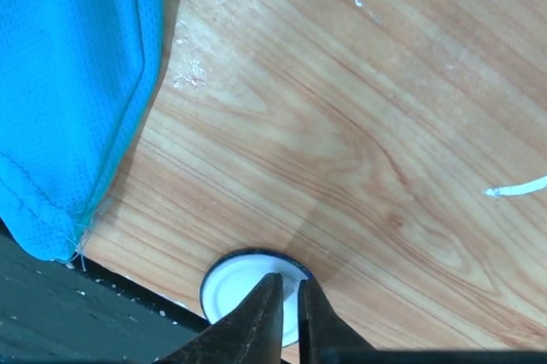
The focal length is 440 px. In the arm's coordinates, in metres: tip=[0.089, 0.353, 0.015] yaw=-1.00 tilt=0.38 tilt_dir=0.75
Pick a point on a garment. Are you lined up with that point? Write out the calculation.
Garment: at (16, 68)
Spot straight below the gripper: (291, 276)
Gap right in the picture ≈ -0.072 m
Gap up in the picture ≈ 0.070 m
Picture right, in the arm's axes = (cos(yaw), sin(yaw)) = (cos(-1.00), sin(-1.00)) = (0.540, -0.841)
Picture up, in the arm's axes = (-sin(yaw), cos(yaw)) = (0.841, 0.540)
Move = gap right × picture right + gap up × picture up = -0.072 × (0.540, -0.841) + 0.070 × (0.841, 0.540) = (0.020, 0.098) m
Goal = tip + move = (0.089, 0.353) + (0.020, 0.098) = (0.109, 0.451) m
Length of the move = √(0.020² + 0.098²) = 0.100 m
Lined up (within 0.02 m)? 0.100 ≥ 0.02, so no
